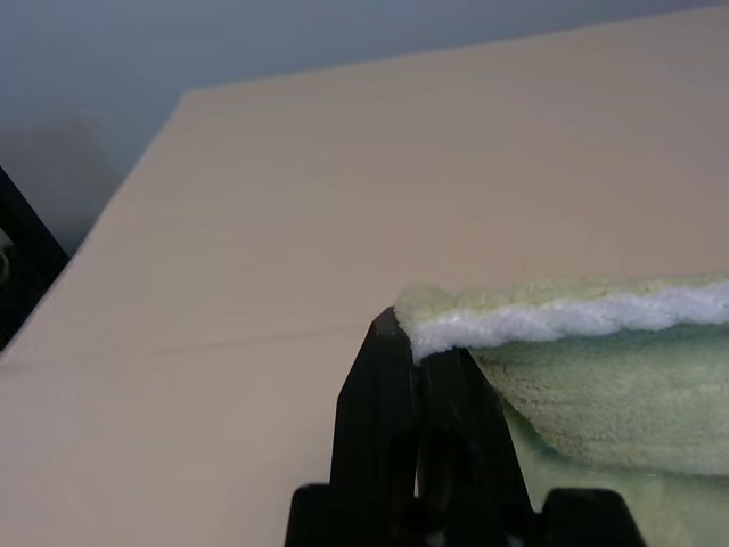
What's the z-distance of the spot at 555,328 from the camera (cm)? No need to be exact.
Roughly 11 centimeters from the viewpoint.
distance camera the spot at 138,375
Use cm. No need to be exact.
29 centimeters or so.
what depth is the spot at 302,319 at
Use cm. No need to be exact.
That's 31 centimeters.
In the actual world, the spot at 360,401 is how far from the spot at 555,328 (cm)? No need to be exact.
Just about 6 centimeters.
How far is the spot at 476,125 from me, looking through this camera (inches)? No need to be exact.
19 inches from the camera.
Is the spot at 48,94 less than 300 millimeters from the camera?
No
